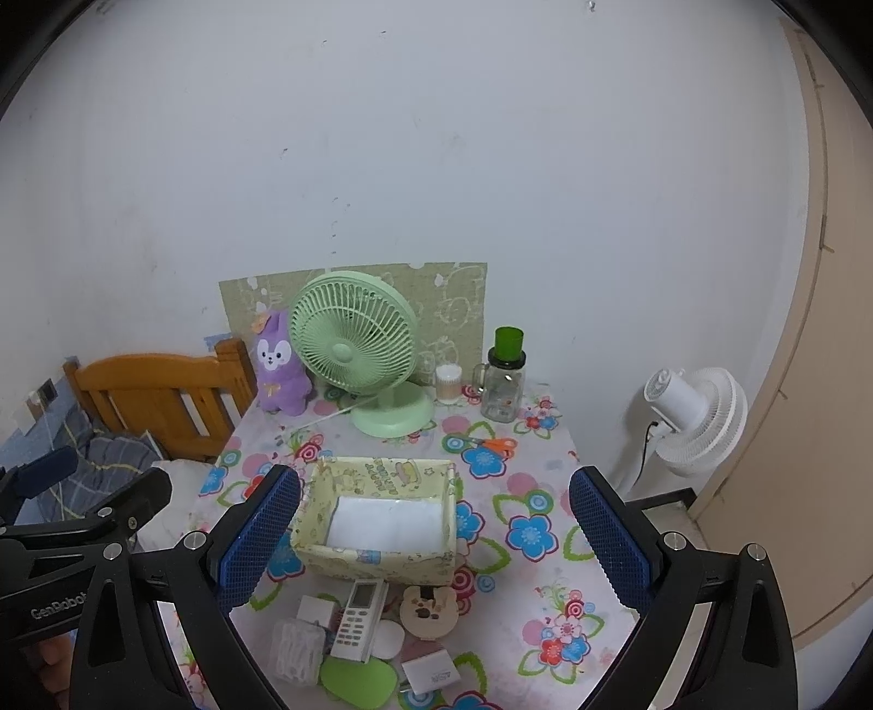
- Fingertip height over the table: 345 mm
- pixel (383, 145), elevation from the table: 521 mm
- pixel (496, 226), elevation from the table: 355 mm
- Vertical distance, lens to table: 446 mm
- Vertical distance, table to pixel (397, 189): 431 mm
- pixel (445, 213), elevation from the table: 381 mm
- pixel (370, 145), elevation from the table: 524 mm
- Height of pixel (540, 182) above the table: 450 mm
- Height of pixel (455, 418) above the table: 0 mm
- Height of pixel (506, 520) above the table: 0 mm
